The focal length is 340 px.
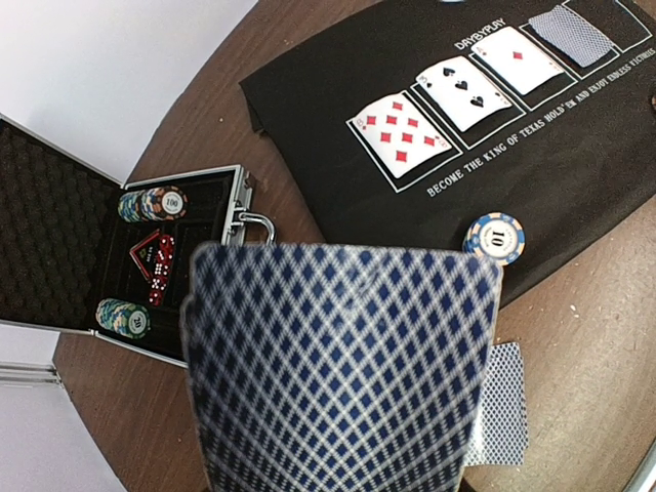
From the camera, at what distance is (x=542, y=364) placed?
8.66 inches

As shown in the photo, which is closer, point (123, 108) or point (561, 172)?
point (561, 172)

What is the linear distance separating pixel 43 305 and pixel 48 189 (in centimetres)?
13.5

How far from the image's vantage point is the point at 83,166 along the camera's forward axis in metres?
0.335

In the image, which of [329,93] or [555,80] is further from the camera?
[329,93]

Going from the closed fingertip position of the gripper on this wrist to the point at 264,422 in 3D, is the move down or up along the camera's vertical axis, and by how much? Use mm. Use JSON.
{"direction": "up", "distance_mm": 26}

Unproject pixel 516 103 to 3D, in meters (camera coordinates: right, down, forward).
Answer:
(0.167, -0.143, 0.272)

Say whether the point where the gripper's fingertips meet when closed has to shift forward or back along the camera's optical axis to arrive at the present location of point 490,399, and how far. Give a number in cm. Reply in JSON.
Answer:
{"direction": "forward", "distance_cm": 13.3}

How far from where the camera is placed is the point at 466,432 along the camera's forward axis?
48mm

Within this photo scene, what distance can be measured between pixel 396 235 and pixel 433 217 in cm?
3.4

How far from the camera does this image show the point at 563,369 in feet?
0.699

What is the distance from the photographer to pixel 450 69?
30.0 centimetres

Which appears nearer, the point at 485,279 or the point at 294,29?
the point at 485,279

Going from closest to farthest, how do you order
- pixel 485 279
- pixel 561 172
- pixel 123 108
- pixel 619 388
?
pixel 485 279, pixel 619 388, pixel 561 172, pixel 123 108

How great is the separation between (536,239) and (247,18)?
21.11 inches

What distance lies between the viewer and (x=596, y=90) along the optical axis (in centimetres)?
24.4

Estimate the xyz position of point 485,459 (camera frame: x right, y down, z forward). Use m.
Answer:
(0.112, 0.155, 0.215)

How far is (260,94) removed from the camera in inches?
14.57

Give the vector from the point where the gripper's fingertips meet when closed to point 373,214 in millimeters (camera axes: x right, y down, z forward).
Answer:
(29, -87, 196)

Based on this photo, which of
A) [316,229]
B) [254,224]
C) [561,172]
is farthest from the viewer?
[254,224]

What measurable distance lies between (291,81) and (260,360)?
0.384 m

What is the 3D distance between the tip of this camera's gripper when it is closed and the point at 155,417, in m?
0.350

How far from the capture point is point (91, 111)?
365 mm

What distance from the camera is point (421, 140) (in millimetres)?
292

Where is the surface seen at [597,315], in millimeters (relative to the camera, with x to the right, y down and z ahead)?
(200, 46, 212)

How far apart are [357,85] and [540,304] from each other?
0.276m

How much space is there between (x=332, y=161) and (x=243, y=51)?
0.280 meters
